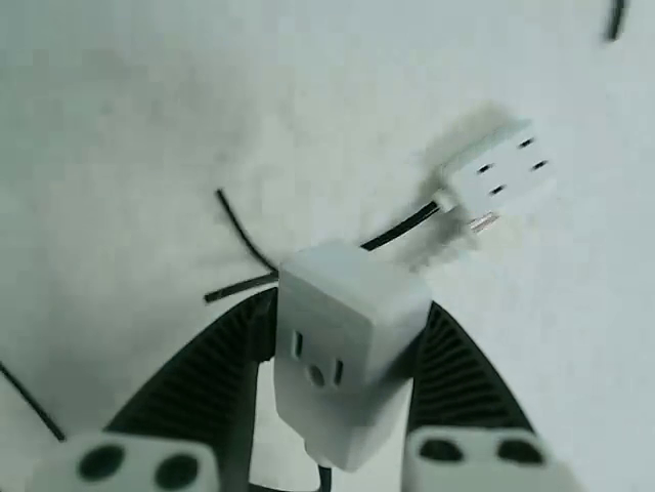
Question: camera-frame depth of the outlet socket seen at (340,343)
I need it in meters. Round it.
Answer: 0.11 m

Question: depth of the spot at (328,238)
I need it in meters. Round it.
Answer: 0.24 m

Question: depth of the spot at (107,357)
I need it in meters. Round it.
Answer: 0.26 m

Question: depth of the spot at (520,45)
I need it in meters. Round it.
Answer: 0.22 m

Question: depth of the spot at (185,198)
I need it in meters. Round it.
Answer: 0.24 m

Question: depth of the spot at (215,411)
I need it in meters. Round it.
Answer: 0.09 m

